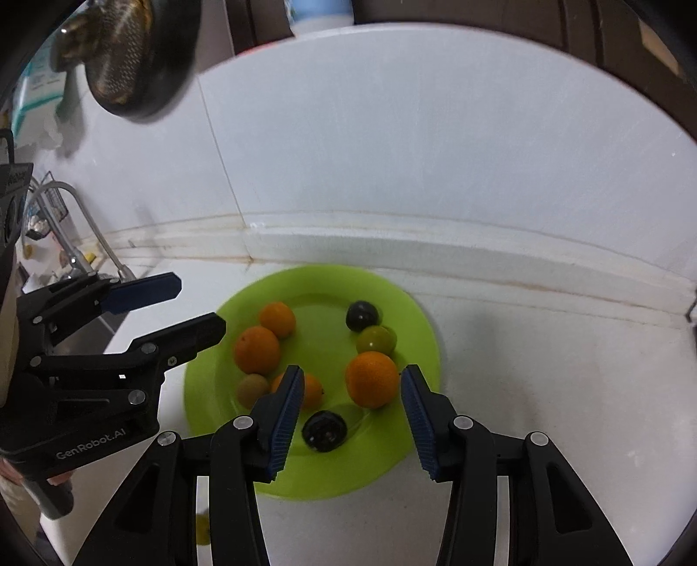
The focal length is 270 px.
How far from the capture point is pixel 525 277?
0.247 metres

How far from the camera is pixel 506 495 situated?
13.0cm

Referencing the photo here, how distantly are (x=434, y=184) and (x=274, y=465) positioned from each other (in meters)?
0.240

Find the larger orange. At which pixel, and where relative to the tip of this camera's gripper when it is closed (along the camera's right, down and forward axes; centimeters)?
(371, 379), offset (1.1, 1.6, 4.1)

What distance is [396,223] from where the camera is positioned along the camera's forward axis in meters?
0.263

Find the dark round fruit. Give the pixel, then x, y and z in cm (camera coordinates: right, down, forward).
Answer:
(362, 316), at (0.8, 1.4, 22.2)

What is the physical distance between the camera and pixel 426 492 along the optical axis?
0.475 feet

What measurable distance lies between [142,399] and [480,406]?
21.4cm

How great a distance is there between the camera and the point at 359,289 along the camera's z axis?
257mm

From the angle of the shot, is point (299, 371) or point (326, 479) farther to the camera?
point (326, 479)

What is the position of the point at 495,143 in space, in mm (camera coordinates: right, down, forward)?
(120, -131, 174)

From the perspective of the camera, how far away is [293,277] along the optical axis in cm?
27.5

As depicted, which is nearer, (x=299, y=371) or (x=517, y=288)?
(x=299, y=371)

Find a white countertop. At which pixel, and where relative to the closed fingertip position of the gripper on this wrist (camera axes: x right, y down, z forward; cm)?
[545, 375], offset (17.0, 3.1, 5.8)

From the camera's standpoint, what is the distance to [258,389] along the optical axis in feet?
0.604

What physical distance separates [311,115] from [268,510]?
1.055 feet

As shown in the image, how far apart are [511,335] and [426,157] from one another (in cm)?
18.0

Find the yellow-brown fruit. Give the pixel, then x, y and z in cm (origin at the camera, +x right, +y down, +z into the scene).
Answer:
[253, 391], at (-7.4, 6.8, 18.3)

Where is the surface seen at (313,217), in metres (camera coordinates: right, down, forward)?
(-0.042, -0.090, 0.283)

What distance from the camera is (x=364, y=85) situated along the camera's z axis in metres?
0.167

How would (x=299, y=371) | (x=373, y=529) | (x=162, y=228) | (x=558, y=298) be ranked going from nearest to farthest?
(x=299, y=371) → (x=373, y=529) → (x=558, y=298) → (x=162, y=228)

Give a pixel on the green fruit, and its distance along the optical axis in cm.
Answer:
[375,340], 20.3 cm
